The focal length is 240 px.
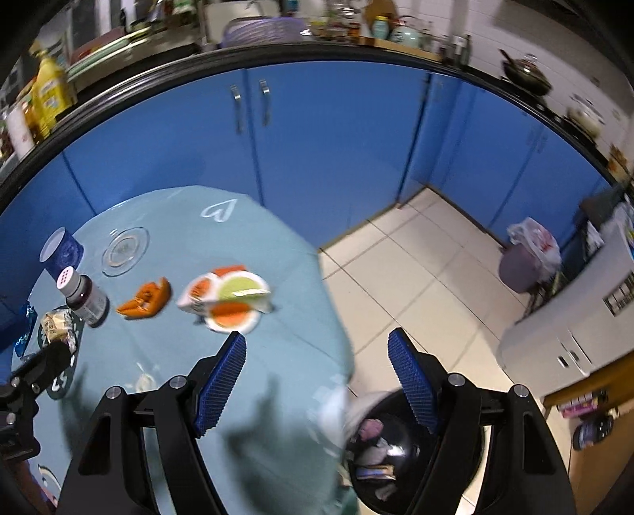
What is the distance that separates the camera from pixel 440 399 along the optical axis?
0.066 meters

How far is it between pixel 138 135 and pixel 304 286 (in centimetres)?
39.4

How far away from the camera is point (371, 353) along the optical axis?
0.777m

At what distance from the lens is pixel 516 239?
843 millimetres

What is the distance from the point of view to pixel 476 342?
2.602 ft

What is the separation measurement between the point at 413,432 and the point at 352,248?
766mm

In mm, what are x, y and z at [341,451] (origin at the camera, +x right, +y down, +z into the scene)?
(19, 140, 148)

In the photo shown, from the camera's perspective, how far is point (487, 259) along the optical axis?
1.049 m

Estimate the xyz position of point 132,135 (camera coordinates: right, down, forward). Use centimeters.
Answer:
(-31.8, -23.1, 28.2)

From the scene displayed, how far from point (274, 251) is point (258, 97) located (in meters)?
0.367

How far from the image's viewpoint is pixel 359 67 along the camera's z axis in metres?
0.471

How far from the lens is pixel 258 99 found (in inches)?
15.74

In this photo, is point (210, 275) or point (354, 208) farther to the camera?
point (354, 208)

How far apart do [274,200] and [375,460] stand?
0.701 meters

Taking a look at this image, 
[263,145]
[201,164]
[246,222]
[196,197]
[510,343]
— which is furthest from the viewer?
[510,343]

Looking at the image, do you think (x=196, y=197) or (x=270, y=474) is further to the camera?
(x=196, y=197)

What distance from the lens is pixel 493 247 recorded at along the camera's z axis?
1099 mm
